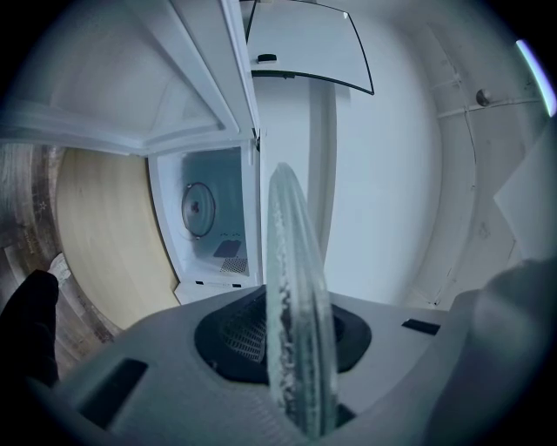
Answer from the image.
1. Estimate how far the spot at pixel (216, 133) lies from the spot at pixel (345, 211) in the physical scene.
Best guess: 37.4 inches.
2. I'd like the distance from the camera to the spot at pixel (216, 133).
Estimated at 5.9 inches.
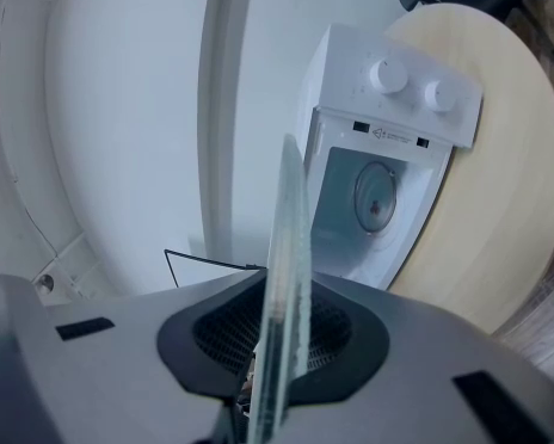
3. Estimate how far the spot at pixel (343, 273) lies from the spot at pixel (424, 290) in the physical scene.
Best guess: 7.5 inches.
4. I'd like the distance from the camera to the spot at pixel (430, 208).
Estimated at 10.6 inches.
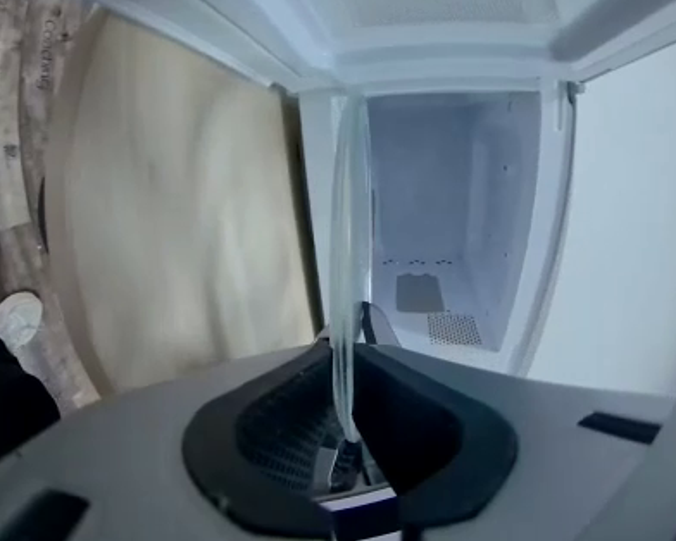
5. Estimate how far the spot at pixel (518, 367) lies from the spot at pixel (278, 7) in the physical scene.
Best guess: 15.7 inches.
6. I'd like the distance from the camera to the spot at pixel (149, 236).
Estimated at 3.8 inches.
